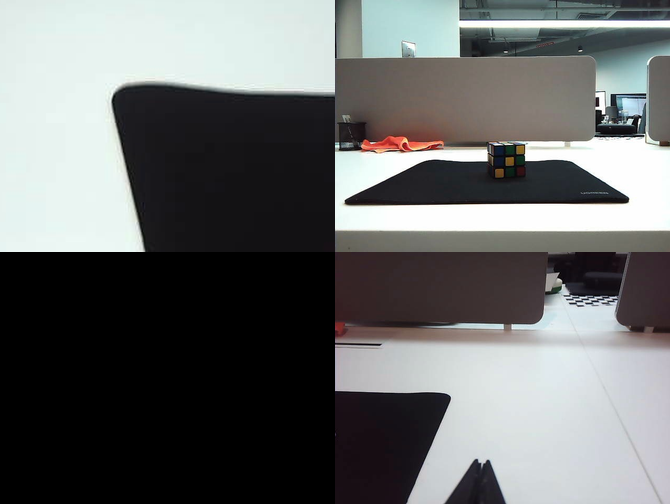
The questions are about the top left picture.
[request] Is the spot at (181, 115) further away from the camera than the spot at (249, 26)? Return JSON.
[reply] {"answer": false}
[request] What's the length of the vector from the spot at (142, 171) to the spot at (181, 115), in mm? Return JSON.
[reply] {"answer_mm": 67}
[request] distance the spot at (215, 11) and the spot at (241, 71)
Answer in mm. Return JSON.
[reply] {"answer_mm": 107}
